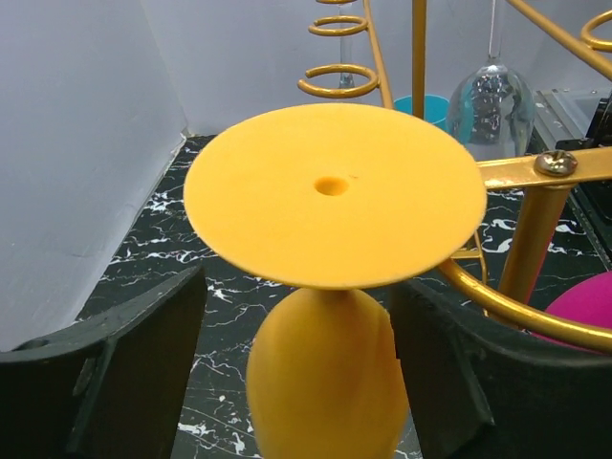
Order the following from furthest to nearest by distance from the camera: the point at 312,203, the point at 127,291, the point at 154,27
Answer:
1. the point at 154,27
2. the point at 127,291
3. the point at 312,203

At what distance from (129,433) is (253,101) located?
2.764ft

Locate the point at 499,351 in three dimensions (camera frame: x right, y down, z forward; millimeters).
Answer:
(38, 23, 71)

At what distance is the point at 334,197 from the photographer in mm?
97

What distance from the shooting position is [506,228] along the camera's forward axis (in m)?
0.518

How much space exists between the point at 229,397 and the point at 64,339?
36.8cm

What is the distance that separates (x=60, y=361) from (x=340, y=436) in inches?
4.26

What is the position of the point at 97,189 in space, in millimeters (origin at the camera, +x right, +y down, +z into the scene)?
(-340, -71, 626)

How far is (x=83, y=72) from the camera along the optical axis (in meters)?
0.614

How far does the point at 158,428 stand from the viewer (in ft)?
0.340

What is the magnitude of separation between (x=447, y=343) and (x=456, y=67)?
78.6 cm

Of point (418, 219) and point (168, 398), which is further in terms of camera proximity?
point (168, 398)

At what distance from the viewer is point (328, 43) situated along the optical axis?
0.737 meters

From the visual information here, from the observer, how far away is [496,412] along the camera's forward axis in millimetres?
68

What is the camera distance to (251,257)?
84 millimetres

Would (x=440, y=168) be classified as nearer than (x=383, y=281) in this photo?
No

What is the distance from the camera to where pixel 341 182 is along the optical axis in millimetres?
102

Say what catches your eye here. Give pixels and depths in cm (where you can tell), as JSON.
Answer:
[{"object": "wine glass rack", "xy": [564, 165]}, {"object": "clear glass", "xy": [490, 96]}, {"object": "yellow wine glass", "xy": [335, 191]}, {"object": "table", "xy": [163, 249], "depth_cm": 60.9}]
